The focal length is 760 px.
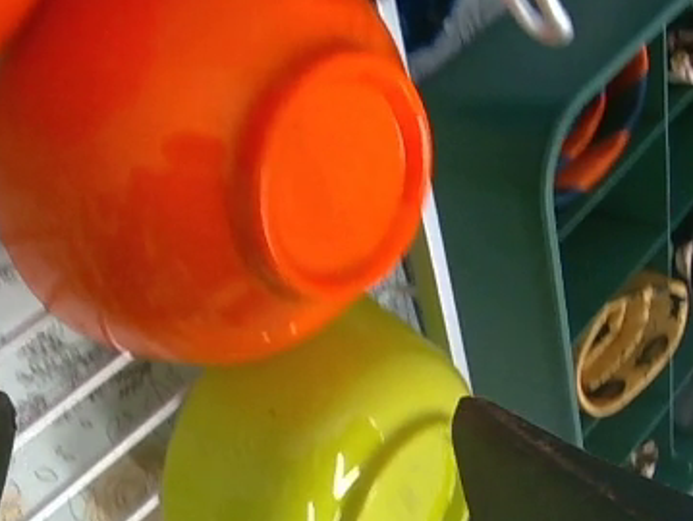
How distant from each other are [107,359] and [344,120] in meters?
0.136

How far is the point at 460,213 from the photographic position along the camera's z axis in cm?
29.2

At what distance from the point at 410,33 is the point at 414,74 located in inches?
2.39

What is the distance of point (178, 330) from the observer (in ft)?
0.535

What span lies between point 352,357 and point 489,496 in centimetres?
8.6

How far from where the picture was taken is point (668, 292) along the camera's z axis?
38.0 centimetres

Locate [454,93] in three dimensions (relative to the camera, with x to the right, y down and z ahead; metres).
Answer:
(0.039, -0.061, 0.295)

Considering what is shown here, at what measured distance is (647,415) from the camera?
439 millimetres

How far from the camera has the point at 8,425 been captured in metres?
0.144

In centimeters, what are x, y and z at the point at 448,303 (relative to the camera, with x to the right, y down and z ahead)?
(3.4, 1.5, 26.3)

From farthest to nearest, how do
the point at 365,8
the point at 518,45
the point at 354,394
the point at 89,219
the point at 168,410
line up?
the point at 518,45, the point at 168,410, the point at 354,394, the point at 365,8, the point at 89,219

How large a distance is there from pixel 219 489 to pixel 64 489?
0.229ft

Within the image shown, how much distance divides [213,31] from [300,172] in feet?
0.102

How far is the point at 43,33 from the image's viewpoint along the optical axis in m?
0.148

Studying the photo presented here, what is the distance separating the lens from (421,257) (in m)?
0.252

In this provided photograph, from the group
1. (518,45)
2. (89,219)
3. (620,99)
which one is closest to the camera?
(89,219)

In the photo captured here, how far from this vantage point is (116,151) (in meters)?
0.143

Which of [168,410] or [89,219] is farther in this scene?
[168,410]

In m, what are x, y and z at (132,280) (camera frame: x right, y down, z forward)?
(-0.045, 0.004, 0.154)

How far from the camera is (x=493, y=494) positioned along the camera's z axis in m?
0.130

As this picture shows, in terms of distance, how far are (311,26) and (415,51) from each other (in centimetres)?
11.4

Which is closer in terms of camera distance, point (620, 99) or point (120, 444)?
point (120, 444)
